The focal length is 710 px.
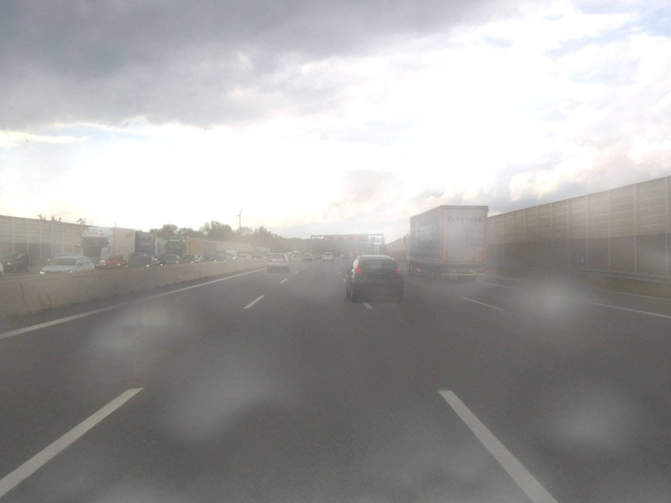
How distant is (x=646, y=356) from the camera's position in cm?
1076

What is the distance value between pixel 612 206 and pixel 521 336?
37.5m

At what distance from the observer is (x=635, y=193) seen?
43.7 metres

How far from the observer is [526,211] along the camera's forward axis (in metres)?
67.6

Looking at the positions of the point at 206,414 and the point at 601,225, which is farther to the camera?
the point at 601,225

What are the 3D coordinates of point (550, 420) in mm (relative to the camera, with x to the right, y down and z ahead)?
(1987, 1490, 6599)

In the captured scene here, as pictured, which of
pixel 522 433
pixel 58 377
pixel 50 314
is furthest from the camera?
pixel 50 314

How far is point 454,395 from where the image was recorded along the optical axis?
307 inches

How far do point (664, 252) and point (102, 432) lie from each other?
1560 inches

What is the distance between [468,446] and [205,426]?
2325mm

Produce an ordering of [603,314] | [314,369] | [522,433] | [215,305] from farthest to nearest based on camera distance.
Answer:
[215,305]
[603,314]
[314,369]
[522,433]

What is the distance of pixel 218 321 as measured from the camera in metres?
16.1

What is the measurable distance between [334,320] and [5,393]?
30.5 feet

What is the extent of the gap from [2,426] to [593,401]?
18.8 feet

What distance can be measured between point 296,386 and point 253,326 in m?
6.65

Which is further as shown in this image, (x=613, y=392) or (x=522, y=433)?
(x=613, y=392)

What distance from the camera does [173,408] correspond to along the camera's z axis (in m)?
7.10

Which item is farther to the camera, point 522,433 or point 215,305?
point 215,305

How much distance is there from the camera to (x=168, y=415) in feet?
22.1

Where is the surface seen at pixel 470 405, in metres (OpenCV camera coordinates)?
(1.38, 1.49, 7.25)

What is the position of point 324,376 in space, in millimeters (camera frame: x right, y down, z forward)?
(-140, 1501, 8977)

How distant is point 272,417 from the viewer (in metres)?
6.64

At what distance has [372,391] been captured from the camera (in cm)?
790
